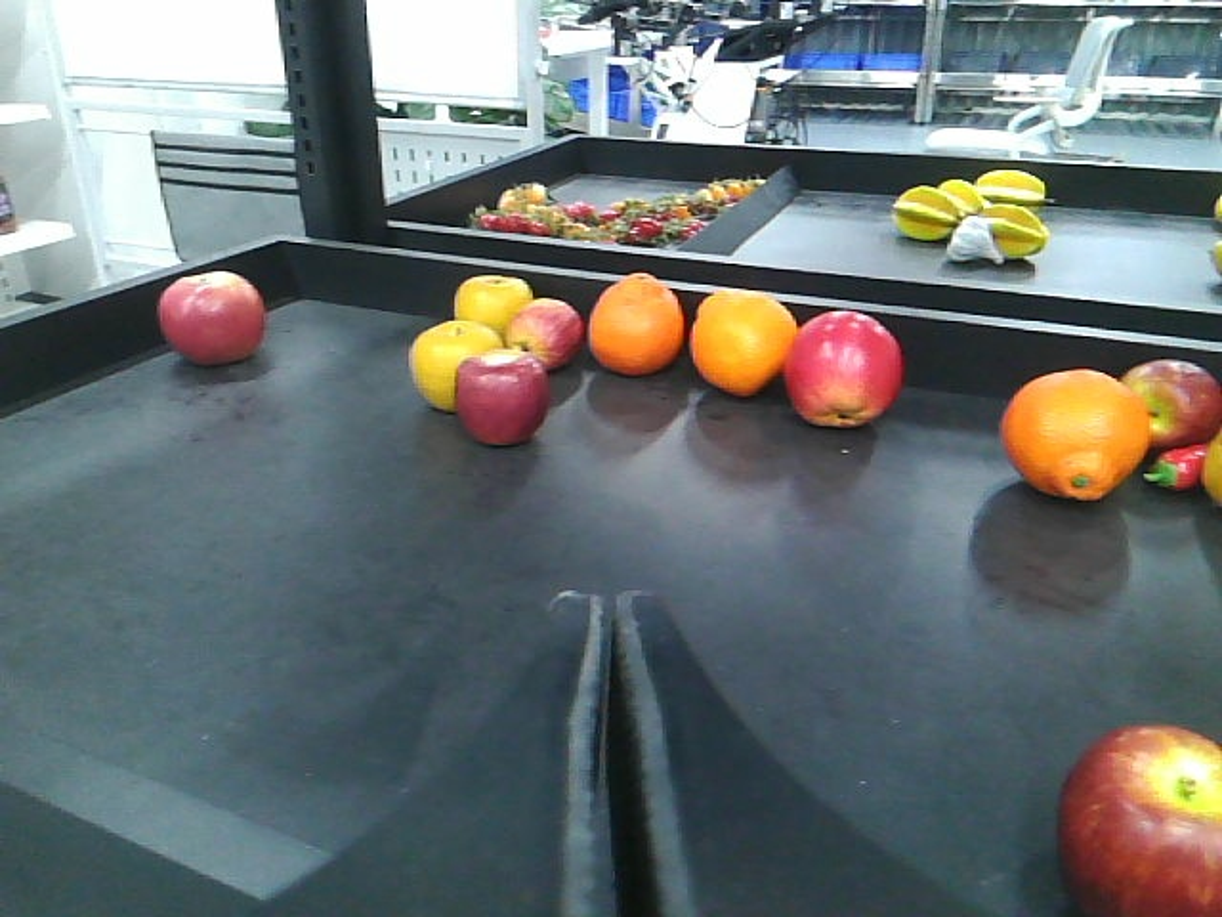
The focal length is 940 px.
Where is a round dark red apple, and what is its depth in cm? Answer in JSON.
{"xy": [503, 392], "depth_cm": 75.3}
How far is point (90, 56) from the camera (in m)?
2.272
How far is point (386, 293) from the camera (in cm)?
111.0
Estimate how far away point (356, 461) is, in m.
0.763
